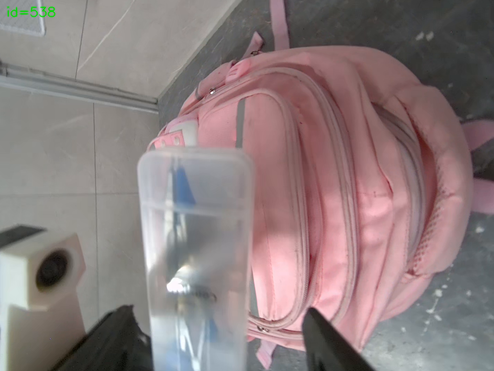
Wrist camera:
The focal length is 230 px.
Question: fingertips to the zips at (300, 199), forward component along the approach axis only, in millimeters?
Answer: 105

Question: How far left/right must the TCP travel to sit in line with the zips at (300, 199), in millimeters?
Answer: right by 69

